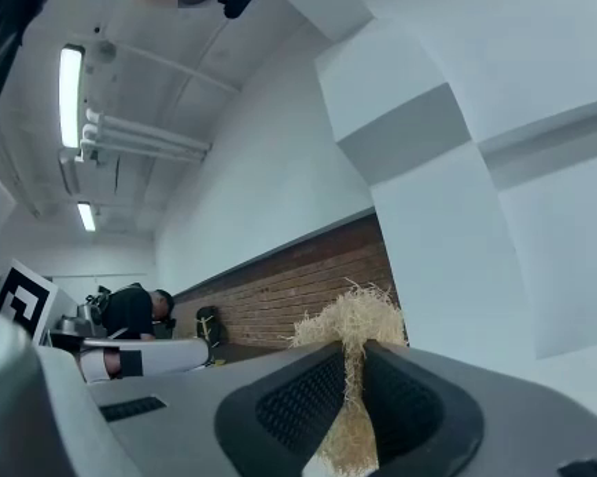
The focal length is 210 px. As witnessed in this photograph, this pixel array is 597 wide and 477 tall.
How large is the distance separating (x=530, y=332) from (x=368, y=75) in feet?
3.217

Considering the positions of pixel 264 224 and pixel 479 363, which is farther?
pixel 264 224

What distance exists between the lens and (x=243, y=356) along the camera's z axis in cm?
143.4

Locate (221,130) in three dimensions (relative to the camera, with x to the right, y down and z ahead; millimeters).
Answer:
(-814, -1064, 1997)

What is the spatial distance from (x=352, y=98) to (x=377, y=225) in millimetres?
550

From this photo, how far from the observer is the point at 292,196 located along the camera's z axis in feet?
3.729

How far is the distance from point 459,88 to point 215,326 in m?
2.503

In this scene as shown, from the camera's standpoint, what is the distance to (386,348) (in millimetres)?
88

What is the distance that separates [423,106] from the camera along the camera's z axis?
0.469 meters

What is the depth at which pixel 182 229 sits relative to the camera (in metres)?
2.691

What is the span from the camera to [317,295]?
3.844 feet

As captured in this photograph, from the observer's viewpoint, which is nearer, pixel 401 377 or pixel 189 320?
pixel 401 377

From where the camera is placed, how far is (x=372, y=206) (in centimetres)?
78.7

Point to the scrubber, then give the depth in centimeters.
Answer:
(353, 317), 10.1 centimeters

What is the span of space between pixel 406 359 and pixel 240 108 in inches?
84.81

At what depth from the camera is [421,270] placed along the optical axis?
587 millimetres

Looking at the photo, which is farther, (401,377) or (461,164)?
(461,164)

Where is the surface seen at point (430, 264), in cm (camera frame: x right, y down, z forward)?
(41.1, 8.4, 56.3)
